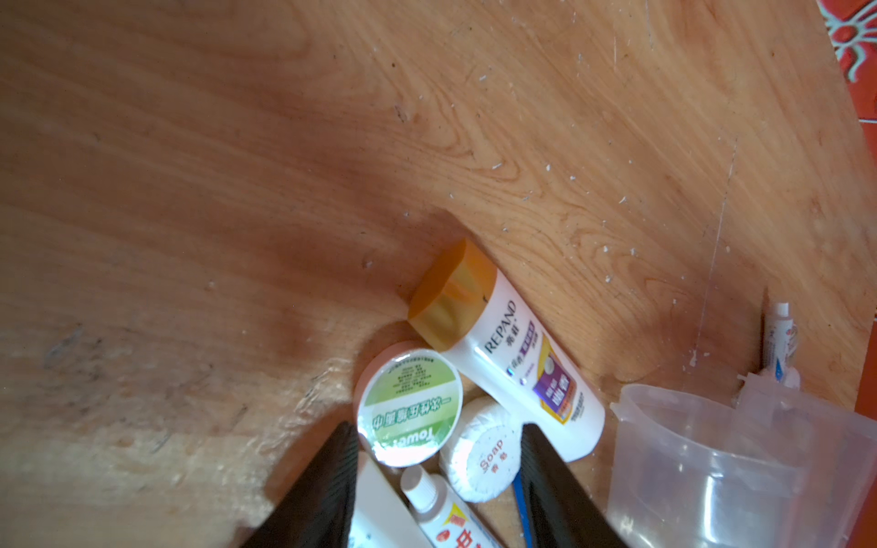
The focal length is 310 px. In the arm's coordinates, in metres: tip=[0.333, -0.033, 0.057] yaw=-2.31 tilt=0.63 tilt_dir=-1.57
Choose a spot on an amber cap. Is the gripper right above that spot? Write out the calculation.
Amber cap: at (455, 290)
Where the gripper would land: (407, 396)
Error right in the image ≈ 0.013 m
Error up in the image ≈ 0.041 m
Image right, in the arm's axes = (cos(yaw), sin(yaw)) = (cos(-2.31), sin(-2.31)) = (-0.674, -0.739)
Image up, in the arm's axes = (-sin(yaw), cos(yaw)) = (0.739, -0.674)
Move = error right × image right + error up × image up = 0.013 × (-0.674, -0.739) + 0.041 × (0.739, -0.674) = (0.022, -0.037) m
New position = tip + move = (0.333, -0.033) + (0.022, -0.037) = (0.355, -0.070) m
Distance to move = √(0.022² + (-0.037)²) = 0.043 m
Lined up (within 0.02 m)? 0.043 ≥ 0.02, so no
